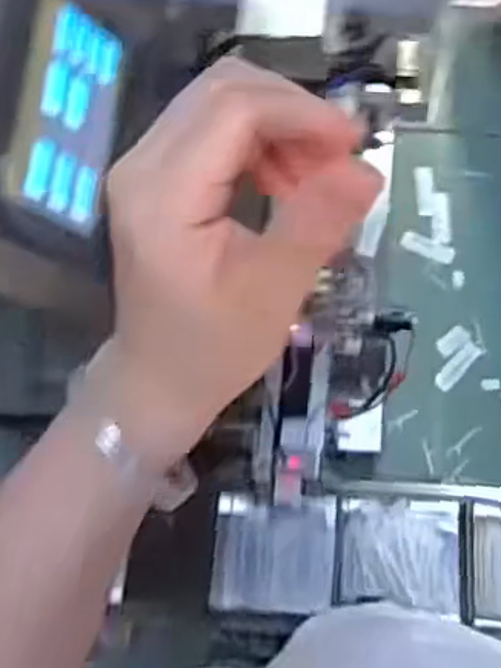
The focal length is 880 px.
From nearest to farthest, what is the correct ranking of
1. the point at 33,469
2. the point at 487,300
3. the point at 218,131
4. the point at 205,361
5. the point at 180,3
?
the point at 218,131, the point at 205,361, the point at 33,469, the point at 180,3, the point at 487,300

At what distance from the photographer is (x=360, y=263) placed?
1287mm

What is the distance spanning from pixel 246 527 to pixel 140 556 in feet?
0.516

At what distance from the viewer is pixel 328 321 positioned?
1.061 m

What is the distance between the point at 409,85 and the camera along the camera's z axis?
38.01 inches

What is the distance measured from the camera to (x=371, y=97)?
3.120 ft

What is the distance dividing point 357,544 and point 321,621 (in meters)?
0.432

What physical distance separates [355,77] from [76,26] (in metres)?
0.435

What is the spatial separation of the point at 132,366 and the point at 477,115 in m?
1.237

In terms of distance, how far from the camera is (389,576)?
1005 mm

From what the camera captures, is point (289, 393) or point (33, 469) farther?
point (289, 393)

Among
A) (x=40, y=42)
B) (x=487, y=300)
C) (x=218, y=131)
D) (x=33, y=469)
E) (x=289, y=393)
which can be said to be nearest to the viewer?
(x=218, y=131)

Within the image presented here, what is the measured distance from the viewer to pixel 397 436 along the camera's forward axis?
140.7 centimetres

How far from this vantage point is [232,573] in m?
1.112

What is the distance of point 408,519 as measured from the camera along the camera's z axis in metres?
1.061

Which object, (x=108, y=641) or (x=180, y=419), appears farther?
(x=108, y=641)

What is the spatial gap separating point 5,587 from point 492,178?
123.9cm

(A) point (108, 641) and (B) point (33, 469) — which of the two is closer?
(B) point (33, 469)

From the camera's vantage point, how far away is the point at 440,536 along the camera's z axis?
108.3cm

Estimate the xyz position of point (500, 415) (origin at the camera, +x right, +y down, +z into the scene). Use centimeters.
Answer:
(39.7, 12.7, 139.4)

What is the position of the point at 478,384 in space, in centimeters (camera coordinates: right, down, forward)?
(36.8, 7.9, 141.1)

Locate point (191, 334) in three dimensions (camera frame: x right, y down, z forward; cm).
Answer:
(-1.8, -0.1, 27.8)

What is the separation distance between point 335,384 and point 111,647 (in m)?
0.444
